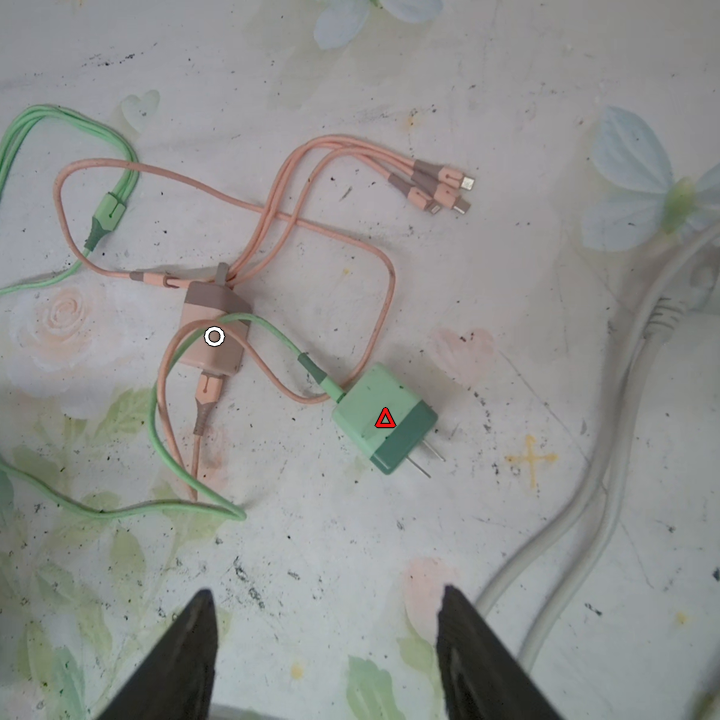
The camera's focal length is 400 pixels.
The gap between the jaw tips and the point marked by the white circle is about 165 millimetres.
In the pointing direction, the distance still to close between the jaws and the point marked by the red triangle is 120 millimetres.
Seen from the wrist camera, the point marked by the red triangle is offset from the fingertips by 33 millimetres to the right.
